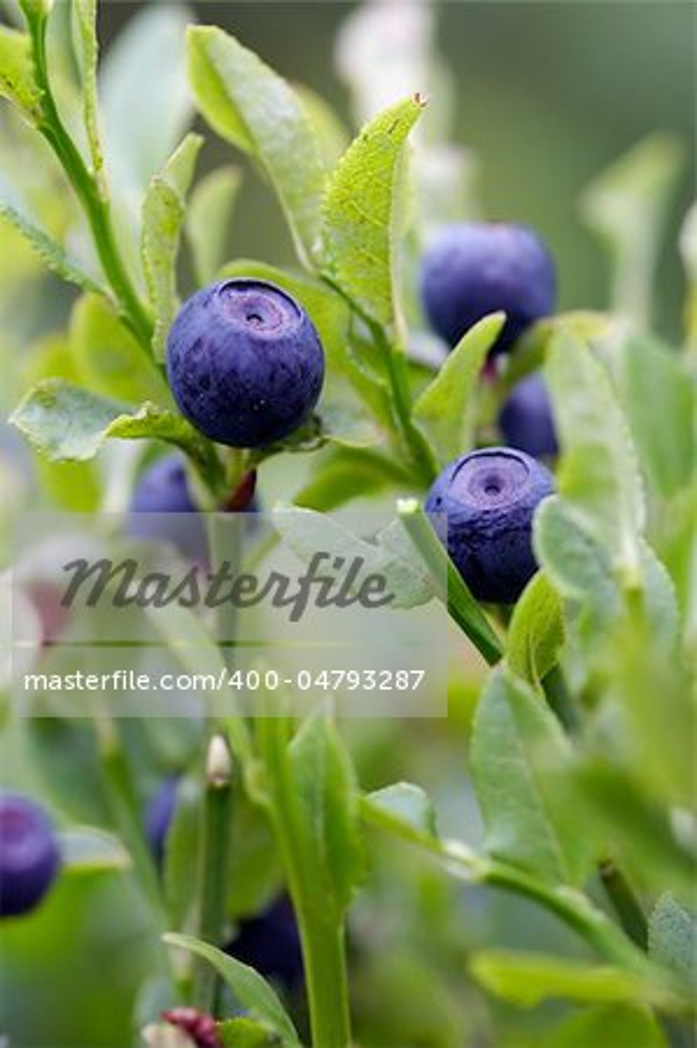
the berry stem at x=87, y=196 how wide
0.001 meters

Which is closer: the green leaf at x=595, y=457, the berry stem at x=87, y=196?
the green leaf

